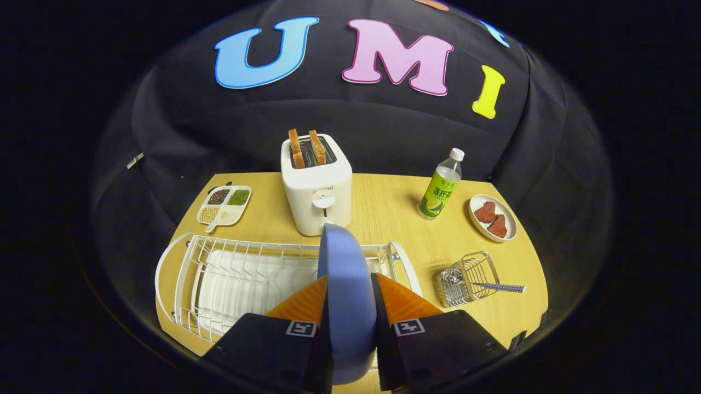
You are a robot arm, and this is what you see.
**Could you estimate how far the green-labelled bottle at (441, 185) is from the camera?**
~36 centimetres

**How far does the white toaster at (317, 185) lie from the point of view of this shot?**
~27 centimetres

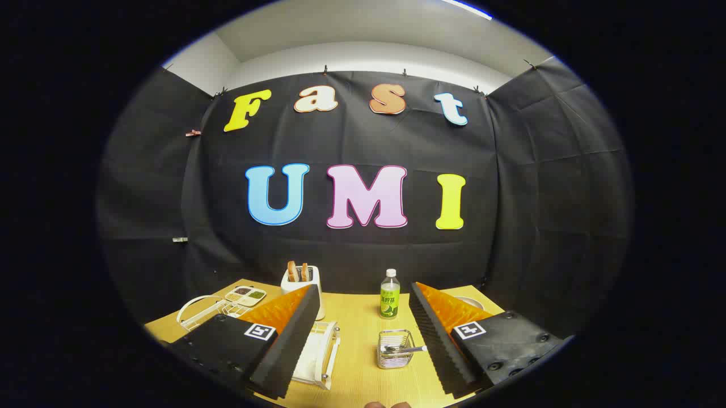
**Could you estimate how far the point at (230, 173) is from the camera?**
~72 centimetres

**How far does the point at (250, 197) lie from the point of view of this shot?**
~73 centimetres

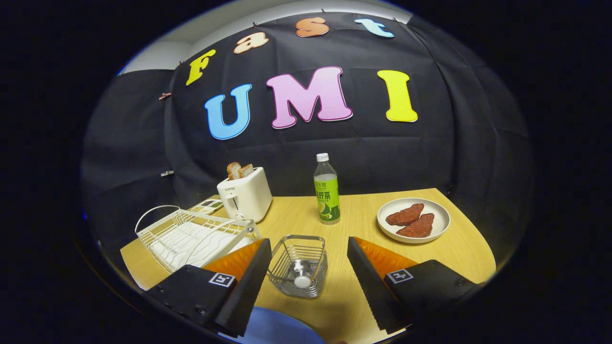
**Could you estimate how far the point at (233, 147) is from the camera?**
~70 centimetres

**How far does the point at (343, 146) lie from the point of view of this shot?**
~61 centimetres

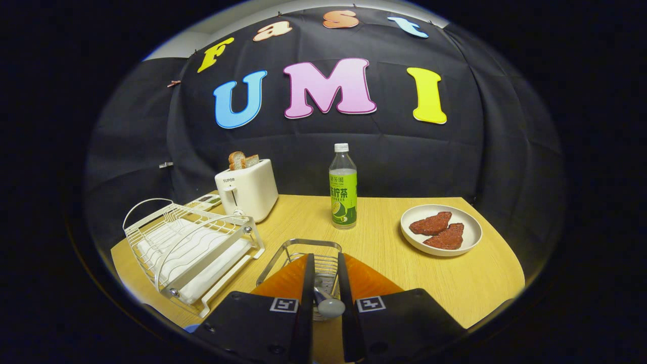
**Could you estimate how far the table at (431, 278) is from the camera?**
~19 centimetres

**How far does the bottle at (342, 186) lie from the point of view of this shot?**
~33 centimetres

